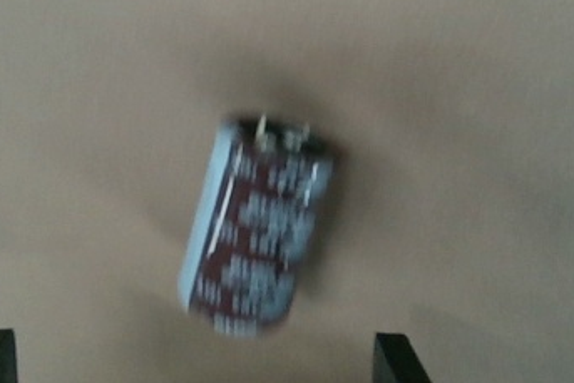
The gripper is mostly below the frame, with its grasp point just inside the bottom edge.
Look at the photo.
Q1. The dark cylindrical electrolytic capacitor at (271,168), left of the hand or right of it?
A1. Right.

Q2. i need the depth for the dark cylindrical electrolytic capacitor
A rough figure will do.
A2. 6 in.

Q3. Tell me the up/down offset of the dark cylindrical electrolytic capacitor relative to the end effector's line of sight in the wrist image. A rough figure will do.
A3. Up: 2 in.

